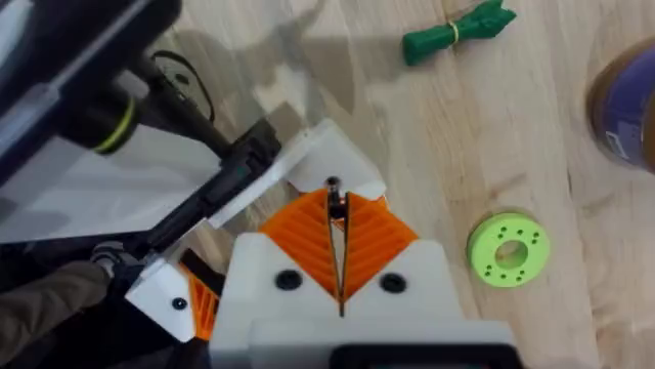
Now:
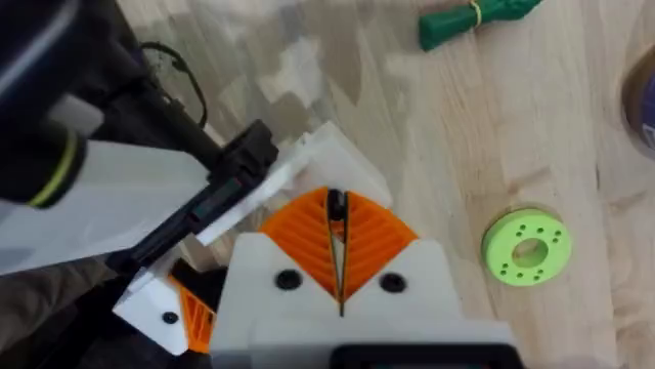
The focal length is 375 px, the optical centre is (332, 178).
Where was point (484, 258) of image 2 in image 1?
[469, 260]
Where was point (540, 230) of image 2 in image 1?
[520, 231]
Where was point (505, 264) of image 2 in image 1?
[488, 266]
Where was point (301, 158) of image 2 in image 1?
[304, 148]
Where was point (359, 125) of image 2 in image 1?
[350, 134]
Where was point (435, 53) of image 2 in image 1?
[419, 69]
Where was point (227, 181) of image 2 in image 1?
[238, 167]
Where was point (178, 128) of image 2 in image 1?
[193, 121]
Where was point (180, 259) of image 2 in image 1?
[189, 249]
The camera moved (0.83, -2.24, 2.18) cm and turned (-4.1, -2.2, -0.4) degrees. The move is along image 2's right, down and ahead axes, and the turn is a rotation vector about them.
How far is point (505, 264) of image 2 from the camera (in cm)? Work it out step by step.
In image 1: (488, 266)
Lens distortion: small
With the camera's turn undone = (488, 266) rotated by (4.1, 2.2, 0.4) degrees = (502, 240)
Disparity in y = 240 − 264 = -24 px
Pixels from centre = 240 − 178 = 62 px
Depth = (focal length × move down − pixels from centre × move ahead) ÷ disparity = (375 × (-2.24) − 62 × 2.18) ÷ (-24) = (-840 − 135.16) ÷ (-24) = -975.16 ÷ (-24) = 40.6 cm
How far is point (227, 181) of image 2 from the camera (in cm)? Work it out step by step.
In image 1: (238, 167)
Lens distortion: small
With the camera's turn undone = (238, 167) rotated by (4.1, 2.2, 0.4) degrees = (253, 140)
Disparity in y = 140 − 181 = -41 px
Pixels from centre = 140 − 178 = -38 px
Depth = (focal length × move down − pixels from centre × move ahead) ÷ disparity = (375 × (-2.24) − (-38) × 2.18) ÷ (-41) = (-840 − (-82.84)) ÷ (-41) = -757.16 ÷ (-41) = 18.5 cm
